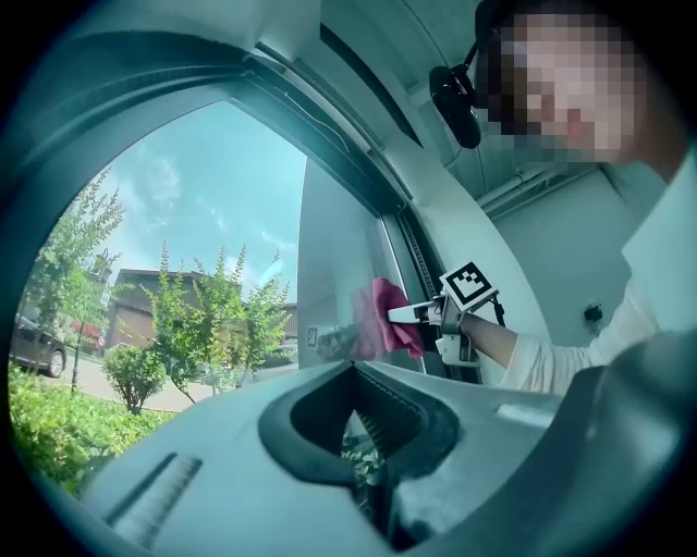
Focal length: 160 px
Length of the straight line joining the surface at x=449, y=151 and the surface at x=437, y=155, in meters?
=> 0.330 meters
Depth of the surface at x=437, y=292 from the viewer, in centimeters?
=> 47.2 centimeters
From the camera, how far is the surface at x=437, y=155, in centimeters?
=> 113.4 centimeters
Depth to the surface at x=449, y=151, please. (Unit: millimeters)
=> 1256 millimeters
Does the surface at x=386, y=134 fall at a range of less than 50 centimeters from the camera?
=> no
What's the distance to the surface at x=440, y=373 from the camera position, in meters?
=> 0.377 meters
